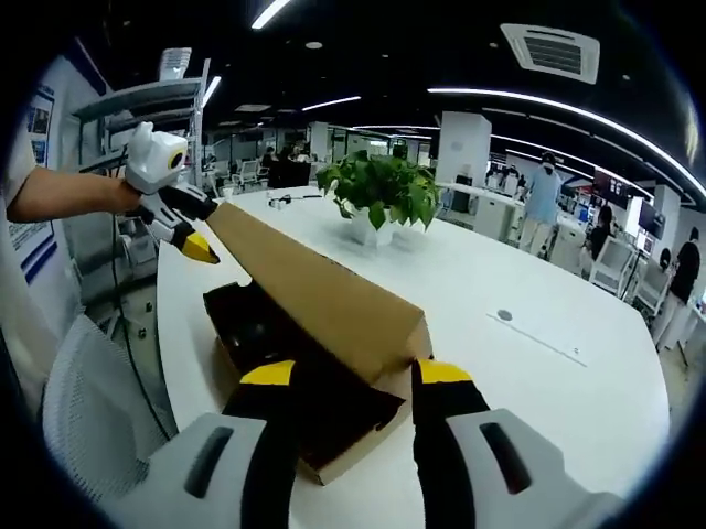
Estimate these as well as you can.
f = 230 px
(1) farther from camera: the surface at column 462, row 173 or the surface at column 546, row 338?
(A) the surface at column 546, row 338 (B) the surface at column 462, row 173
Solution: (B) the surface at column 462, row 173
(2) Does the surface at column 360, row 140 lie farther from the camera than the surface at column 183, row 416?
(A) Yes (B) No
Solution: (A) Yes
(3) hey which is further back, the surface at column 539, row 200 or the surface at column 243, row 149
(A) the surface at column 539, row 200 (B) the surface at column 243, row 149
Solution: (B) the surface at column 243, row 149
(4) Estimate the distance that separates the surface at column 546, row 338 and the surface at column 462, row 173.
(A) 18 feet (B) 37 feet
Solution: (A) 18 feet
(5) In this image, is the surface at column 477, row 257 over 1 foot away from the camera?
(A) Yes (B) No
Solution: (A) Yes
